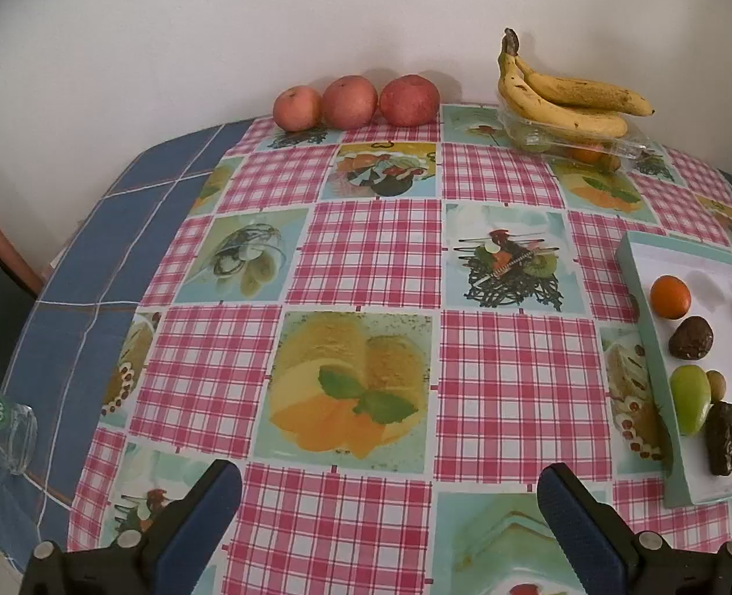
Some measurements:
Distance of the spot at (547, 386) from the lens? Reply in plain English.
Estimated at 8.4 in.
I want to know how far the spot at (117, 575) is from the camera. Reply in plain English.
I'd say 1.7 in.
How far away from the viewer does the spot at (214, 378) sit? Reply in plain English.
Somewhere near 9.9 in.
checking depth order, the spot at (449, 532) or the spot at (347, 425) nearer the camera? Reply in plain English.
That's the spot at (449, 532).
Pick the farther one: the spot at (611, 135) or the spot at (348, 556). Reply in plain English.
The spot at (611, 135), by depth.
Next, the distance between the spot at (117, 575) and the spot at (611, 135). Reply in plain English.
I get 19.5 in.
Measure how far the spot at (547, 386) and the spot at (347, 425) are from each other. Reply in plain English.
That's roughly 5.4 in.
